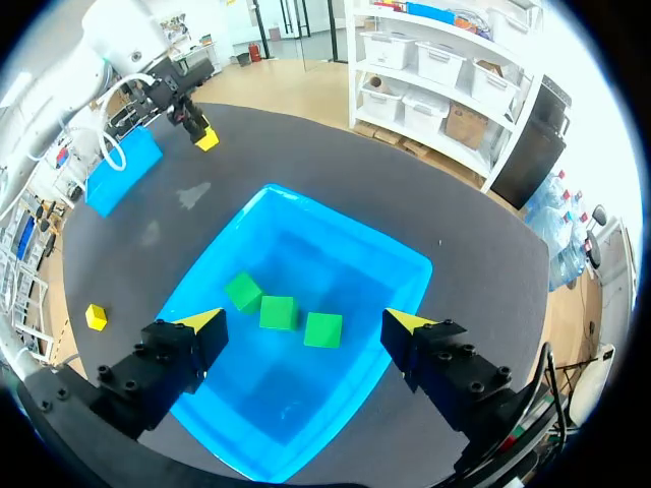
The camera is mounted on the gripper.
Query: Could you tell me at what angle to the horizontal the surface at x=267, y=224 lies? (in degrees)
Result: Roughly 90°.
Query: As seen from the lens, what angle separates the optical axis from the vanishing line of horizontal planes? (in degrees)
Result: Roughly 63°.
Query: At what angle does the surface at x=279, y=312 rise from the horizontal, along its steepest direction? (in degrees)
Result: Roughly 1°.
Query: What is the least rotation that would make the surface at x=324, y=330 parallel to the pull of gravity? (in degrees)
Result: Roughly 85°.
